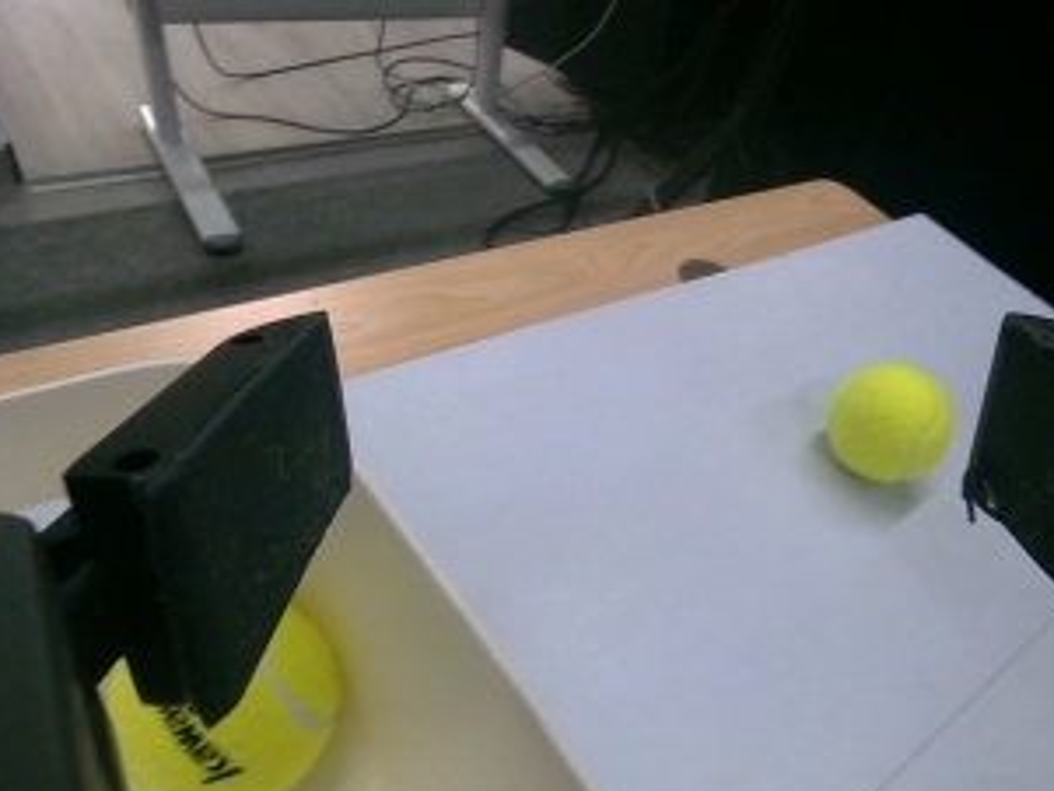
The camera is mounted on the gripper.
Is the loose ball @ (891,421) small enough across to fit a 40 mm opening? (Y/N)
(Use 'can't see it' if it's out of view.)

N

